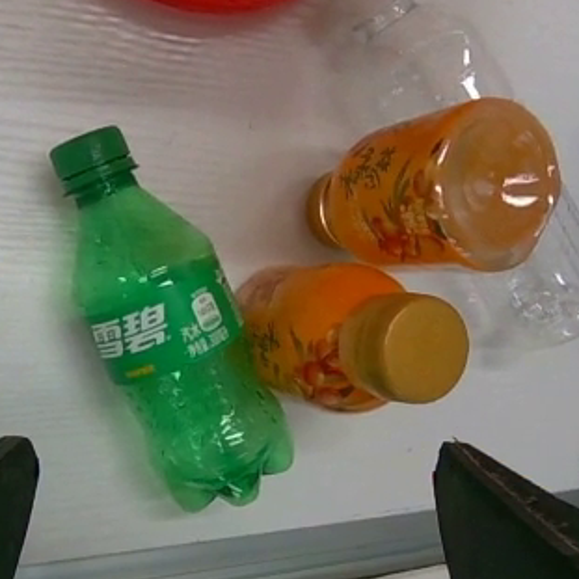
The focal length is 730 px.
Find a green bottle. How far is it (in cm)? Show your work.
Position in the image: (153, 300)
Edge pixels: (81, 137), (247, 501)
Apparent size = sqrt((247 - 81)^2 + (501 - 137)^2) = 400 px
Physical size: about 15.9 cm
Depth = focal length * physical size / apparent size = 730 * 15.9 / 400 = 29.0 cm
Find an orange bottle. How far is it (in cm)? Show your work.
Position in the image: (343, 339)
Edge pixels: (348, 263), (359, 409)
Apparent size = sqrt((359 - 348)^2 + (409 - 263)^2) = 146 px
Physical size: about 5.8 cm
Depth = focal length * physical size / apparent size = 730 * 5.8 / 146 = 29.0 cm
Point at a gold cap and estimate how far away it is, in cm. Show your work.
Position in the image: (406, 339)
Edge pixels: (339, 348), (468, 348)
Apparent size = 468 - 339 = 129 px
Physical size: about 4.6 cm
Depth = focal length * physical size / apparent size = 730 * 4.6 / 129 = 26.0 cm
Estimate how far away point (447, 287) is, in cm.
39.7
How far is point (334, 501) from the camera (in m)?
0.385
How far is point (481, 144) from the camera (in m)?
0.255
